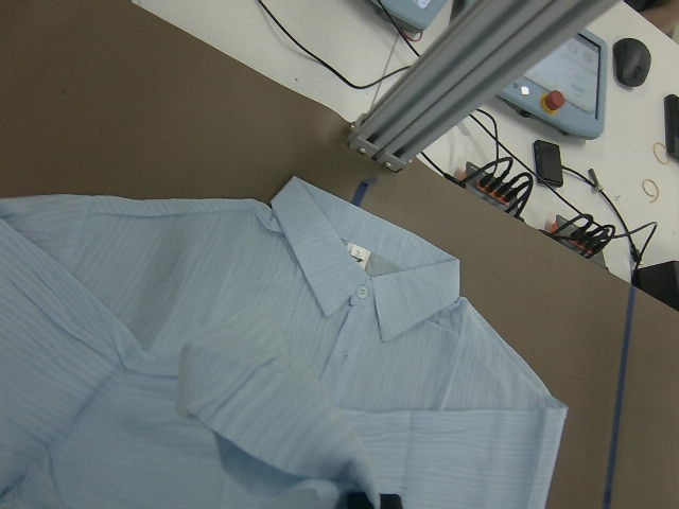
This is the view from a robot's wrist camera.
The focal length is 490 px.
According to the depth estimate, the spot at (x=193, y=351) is 0.241 metres from the camera.
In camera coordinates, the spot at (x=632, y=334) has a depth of 0.628 metres.
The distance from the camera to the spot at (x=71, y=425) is 0.352 metres.
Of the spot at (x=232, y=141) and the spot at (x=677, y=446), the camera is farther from the spot at (x=677, y=446).
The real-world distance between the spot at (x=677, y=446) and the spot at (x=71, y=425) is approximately 0.675 metres.
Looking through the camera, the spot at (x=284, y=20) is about 0.655 metres away.
